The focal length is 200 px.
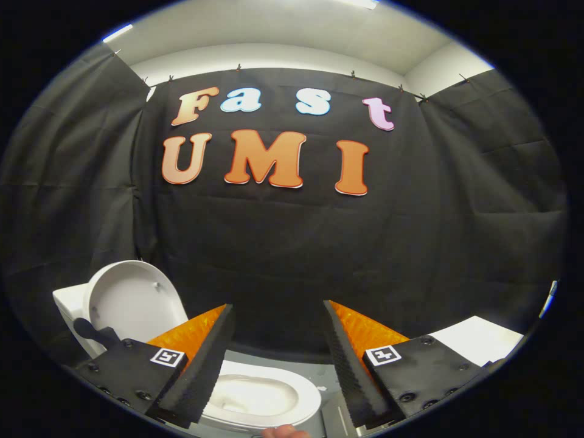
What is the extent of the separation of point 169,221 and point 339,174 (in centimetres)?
108.0

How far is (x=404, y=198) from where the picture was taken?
98.2cm

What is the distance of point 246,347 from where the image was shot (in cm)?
106.4

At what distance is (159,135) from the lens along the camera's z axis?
3.474 ft

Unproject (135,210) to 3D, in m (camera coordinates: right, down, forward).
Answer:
(-1.060, -0.071, 1.016)

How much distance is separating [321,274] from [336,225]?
1.030 ft

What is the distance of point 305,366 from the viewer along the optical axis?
96.4 centimetres

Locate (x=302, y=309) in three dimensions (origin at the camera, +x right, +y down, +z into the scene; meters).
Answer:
(0.065, 0.599, 1.024)

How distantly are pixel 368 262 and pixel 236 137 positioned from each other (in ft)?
3.632

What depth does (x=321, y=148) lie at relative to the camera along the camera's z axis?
3.323ft

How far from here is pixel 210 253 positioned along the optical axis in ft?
3.464

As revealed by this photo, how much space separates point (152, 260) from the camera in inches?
43.18

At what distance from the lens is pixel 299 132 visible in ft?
3.339

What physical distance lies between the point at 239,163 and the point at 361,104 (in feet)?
2.958
